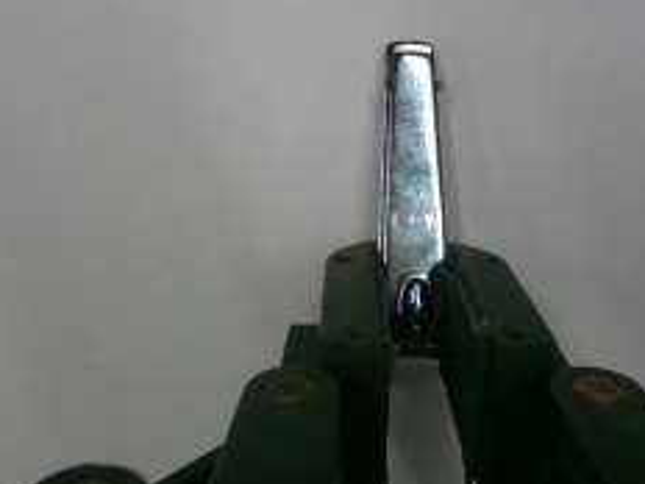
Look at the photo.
Prompt: How far does the camera sit from the nail clipper located at column 412, row 162, in cm?
Response: 10.2cm.

Prompt: What's the depth to the surface at column 465, row 248, in cm?
Response: 10.0cm.

Prompt: How long would a straight line from the surface at column 368, row 196 to the nail clipper located at column 412, row 162 be, in cm?
Response: 1.3cm.

